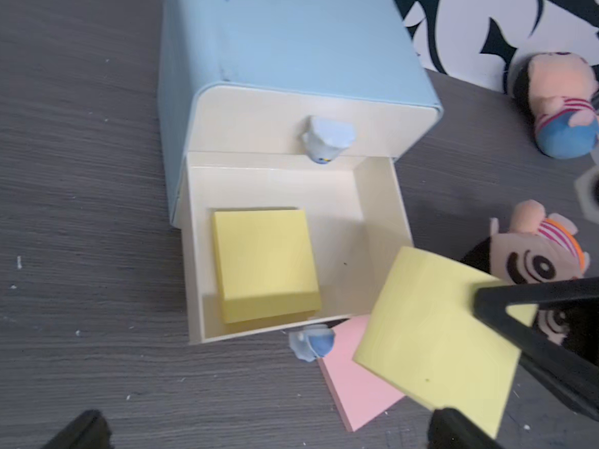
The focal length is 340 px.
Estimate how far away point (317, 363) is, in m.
0.303
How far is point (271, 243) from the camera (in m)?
0.258
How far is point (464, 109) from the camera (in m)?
0.561
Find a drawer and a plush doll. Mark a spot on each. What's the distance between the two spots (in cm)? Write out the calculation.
Drawer: pixel (348, 193), depth ≈ 31.2 cm
Plush doll: pixel (569, 127), depth ≈ 52.4 cm
Difference in the image plane ≈ 41.0 cm
Depth difference = 52.4 - 31.2 = 21.2 cm
Straight-line distance = √(difference in the image plane² + depth difference²) = √(41.0² + 21.2²) = 46.2 cm
